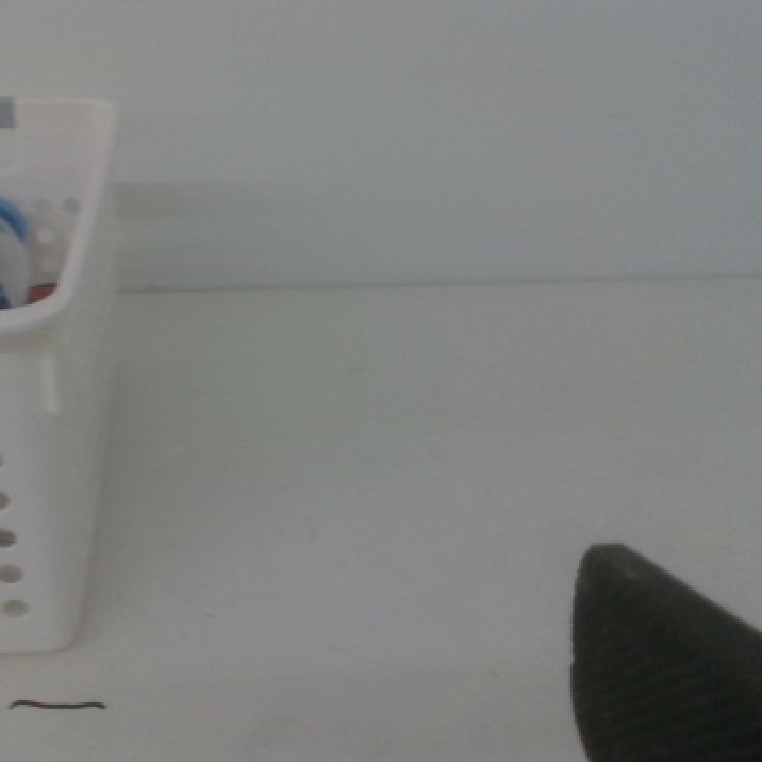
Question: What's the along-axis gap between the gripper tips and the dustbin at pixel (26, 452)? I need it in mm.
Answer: around 171 mm

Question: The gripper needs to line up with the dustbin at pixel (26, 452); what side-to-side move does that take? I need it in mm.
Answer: left by 73 mm

